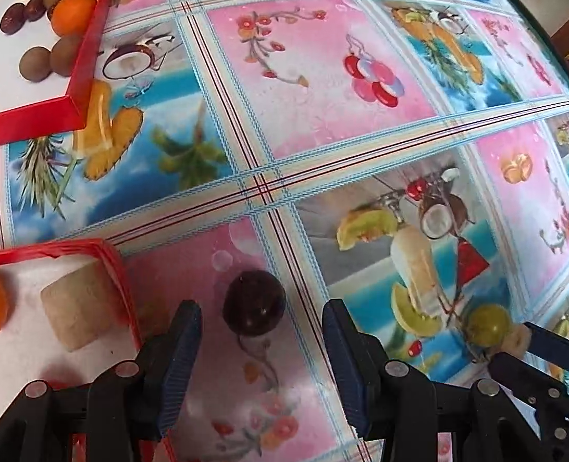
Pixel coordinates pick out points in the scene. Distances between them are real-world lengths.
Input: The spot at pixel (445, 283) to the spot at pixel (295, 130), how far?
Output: Somewhere around 121 millimeters.
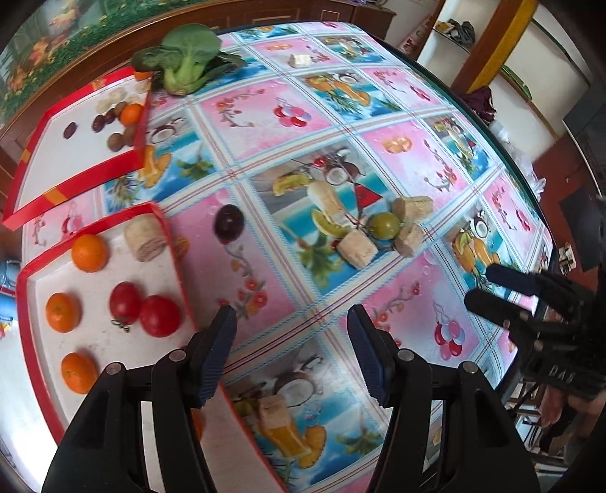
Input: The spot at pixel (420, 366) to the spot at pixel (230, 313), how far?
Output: Somewhere around 88 millimeters.
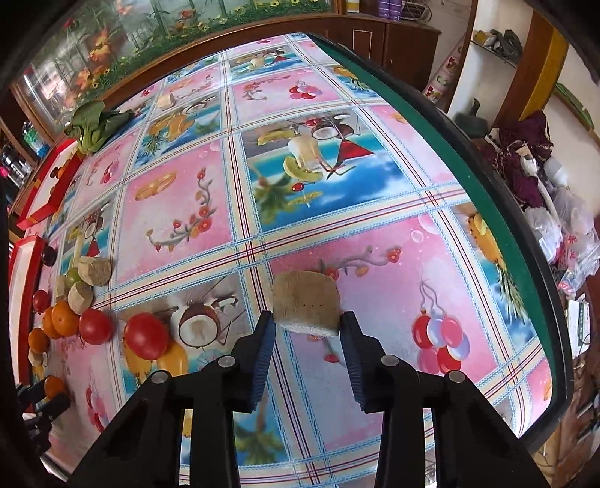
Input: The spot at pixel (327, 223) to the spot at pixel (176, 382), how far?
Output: Somewhere around 132 millimeters.
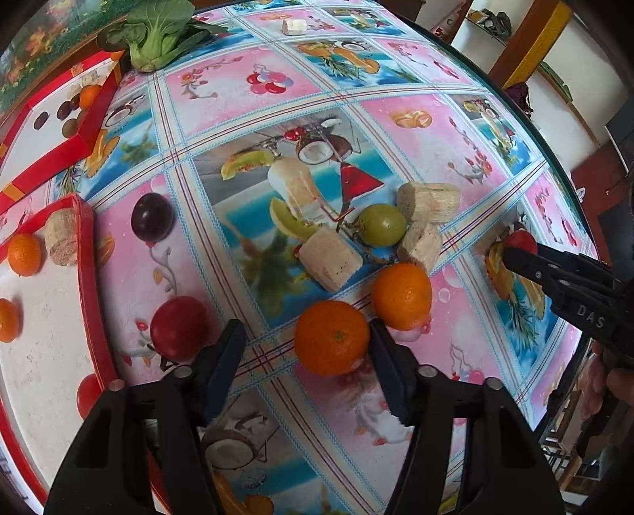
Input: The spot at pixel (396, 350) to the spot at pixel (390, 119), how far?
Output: Somewhere around 187 millimeters.
